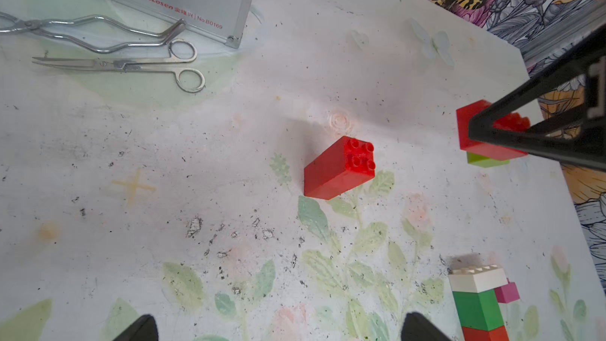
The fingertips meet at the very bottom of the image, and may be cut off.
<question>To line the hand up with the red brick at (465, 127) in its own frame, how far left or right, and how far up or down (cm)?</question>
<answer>right 14.1 cm; up 3.8 cm</answer>
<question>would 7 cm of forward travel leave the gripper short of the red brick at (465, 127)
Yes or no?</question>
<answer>yes</answer>
